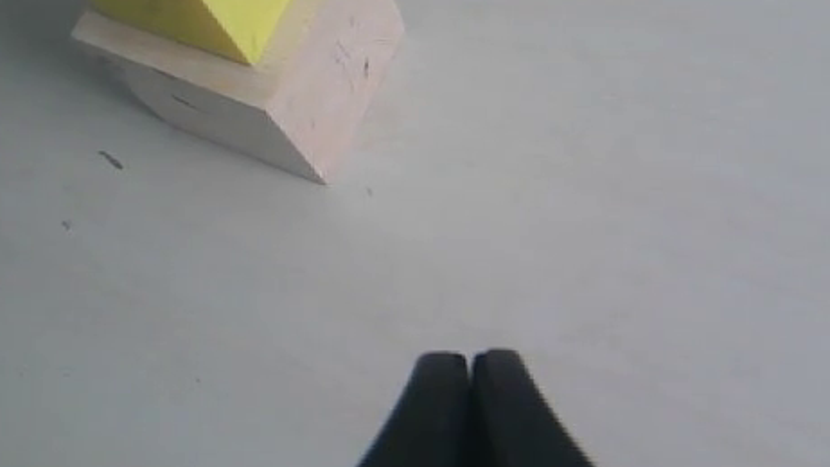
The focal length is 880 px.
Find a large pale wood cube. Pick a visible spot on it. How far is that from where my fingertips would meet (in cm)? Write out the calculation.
Where the fingertips would meet: at (471, 422), depth ≈ 12.0 cm
Large pale wood cube: at (291, 108), depth ≈ 31.1 cm
Ahead = object depth - fingertip depth = 31.1 - 12.0 = 19.1 cm
Right of the fingertips ≈ -6.0 cm
Down from the fingertips ≈ -5.7 cm
Straight-line distance = √(ahead² + right² + down²) = √(19.1² + (-6.0)² + (-5.7)²) = 20.8 cm
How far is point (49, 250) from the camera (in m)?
0.374
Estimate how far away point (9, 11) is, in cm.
42.2
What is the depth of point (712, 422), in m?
0.316
